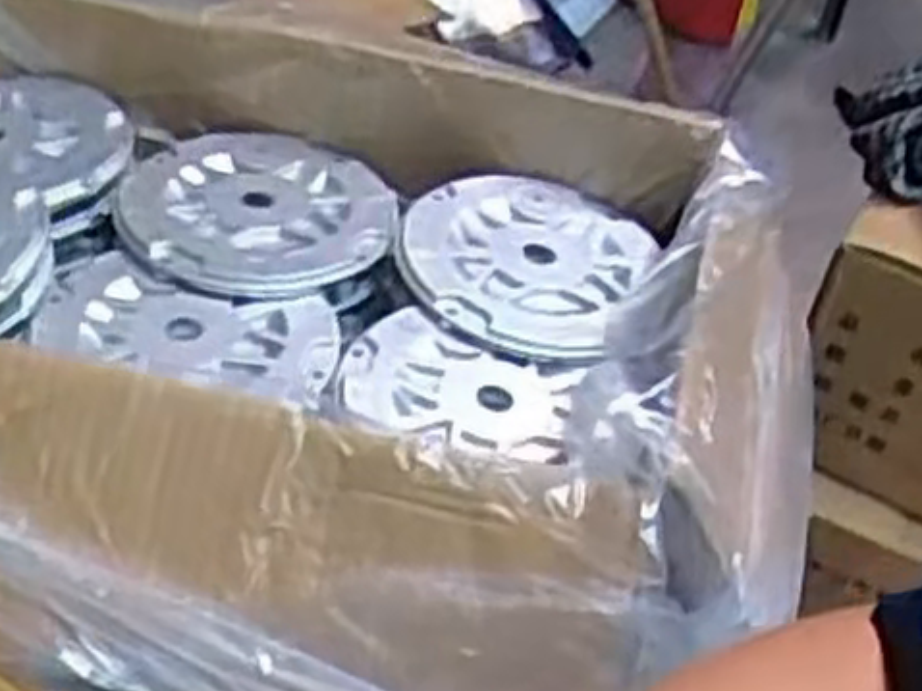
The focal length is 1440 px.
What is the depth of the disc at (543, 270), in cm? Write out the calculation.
Opposite edges: (407, 206), (618, 312)
Real size ≈ 11.6 cm
Size in the image = √((618 - 407)² + (312 - 206)²) = 236 px
Depth = focal length · real size / size in the image = 1440 · 11.6 / 236 = 70.8 cm
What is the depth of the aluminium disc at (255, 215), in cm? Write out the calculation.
Opposite edges: (113, 215), (400, 215)
Real size ≈ 14.4 cm
Size in the image = 400 - 113 = 287 px
Depth = focal length · real size / size in the image = 1440 · 14.4 / 287 = 72.3 cm
